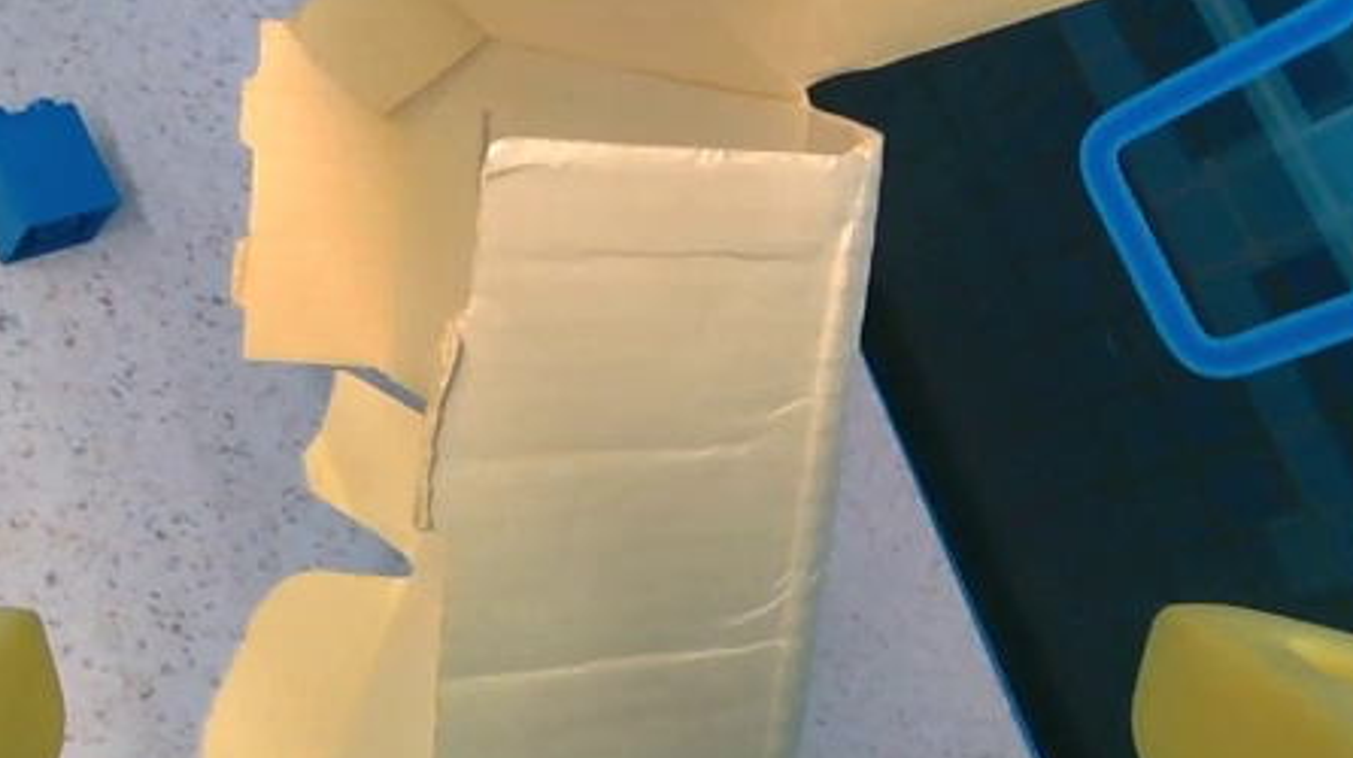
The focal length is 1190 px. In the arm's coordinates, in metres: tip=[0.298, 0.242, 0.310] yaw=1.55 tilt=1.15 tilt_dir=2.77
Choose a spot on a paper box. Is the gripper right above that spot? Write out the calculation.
Paper box: at (650, 519)
Spot straight below the gripper: (474, 701)
Offset right in the picture ≈ 0.012 m
Offset up in the picture ≈ 0.015 m
Picture right, in the arm's axes = (cos(yaw), sin(yaw)) = (cos(1.55), sin(1.55)) = (0.021, 1.000)
Picture up, in the arm's axes = (-sin(yaw), cos(yaw)) = (-1.000, 0.021)
Move = offset right × picture right + offset up × picture up = 0.012 × (0.021, 1.000) + 0.015 × (-1.000, 0.021) = (-0.015, 0.012) m
Target = tip + move = (0.298, 0.242) + (-0.015, 0.012) = (0.283, 0.254) m
Length of the move = √((-0.015)² + 0.012²) = 0.019 m
Lined up (within 0.02 m)? 0.019 < 0.02, so yes
